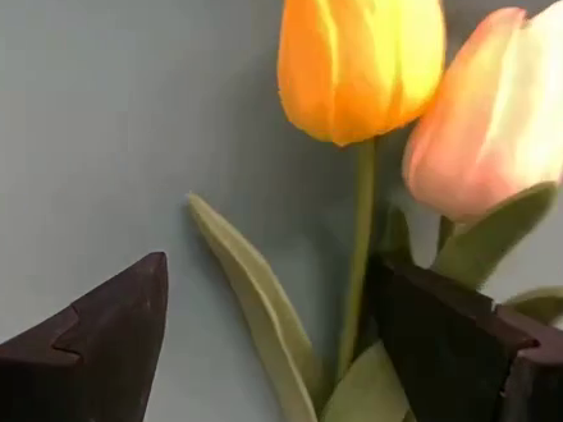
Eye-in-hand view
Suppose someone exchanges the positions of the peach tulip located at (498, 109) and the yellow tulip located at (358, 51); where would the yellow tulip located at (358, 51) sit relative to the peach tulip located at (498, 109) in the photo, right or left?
right
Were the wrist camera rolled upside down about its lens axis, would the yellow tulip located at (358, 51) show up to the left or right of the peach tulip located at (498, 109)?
right
